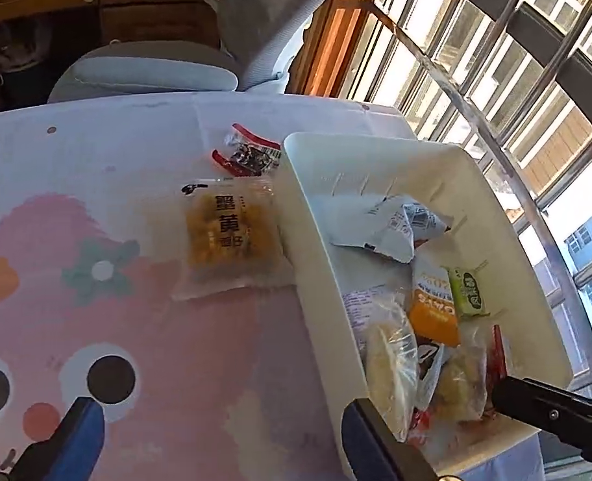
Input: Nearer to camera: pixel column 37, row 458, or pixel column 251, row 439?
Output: Pixel column 37, row 458
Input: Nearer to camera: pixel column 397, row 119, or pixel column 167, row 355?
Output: Pixel column 167, row 355
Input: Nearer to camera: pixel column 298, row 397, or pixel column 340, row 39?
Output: Pixel column 298, row 397
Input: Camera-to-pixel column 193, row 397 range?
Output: About 29.6cm
